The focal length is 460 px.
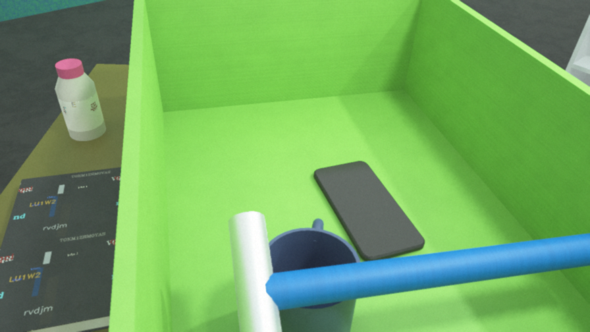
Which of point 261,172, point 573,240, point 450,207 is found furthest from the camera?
point 261,172

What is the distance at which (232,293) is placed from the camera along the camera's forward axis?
426 millimetres

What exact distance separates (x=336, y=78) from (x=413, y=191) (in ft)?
0.778

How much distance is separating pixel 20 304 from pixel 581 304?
50.2 centimetres

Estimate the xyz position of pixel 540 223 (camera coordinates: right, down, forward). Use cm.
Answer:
(25.6, 6.0, 48.1)

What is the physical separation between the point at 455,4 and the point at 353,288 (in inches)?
16.70

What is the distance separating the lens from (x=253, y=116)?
666mm

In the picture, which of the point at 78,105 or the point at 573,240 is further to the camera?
the point at 78,105

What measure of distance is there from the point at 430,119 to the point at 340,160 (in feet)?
0.572

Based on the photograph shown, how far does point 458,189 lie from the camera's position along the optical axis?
0.555 m

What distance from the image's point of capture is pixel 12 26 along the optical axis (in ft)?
7.917

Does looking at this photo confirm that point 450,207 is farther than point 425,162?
No

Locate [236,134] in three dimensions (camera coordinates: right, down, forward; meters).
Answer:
(-0.080, -0.043, 0.629)

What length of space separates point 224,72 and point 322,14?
15.9 cm

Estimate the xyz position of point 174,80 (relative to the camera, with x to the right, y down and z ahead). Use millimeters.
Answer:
(-168, -119, 640)

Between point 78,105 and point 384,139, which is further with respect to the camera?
point 384,139

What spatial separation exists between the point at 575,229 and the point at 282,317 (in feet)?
0.974

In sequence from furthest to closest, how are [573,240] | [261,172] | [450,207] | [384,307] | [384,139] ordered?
1. [384,139]
2. [261,172]
3. [450,207]
4. [384,307]
5. [573,240]

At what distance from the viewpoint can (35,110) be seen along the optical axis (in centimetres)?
178.2

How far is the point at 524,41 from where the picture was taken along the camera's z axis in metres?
2.504

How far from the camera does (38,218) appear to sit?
472 mm

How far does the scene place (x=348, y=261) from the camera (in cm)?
37.4

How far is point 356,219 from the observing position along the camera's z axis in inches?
19.58
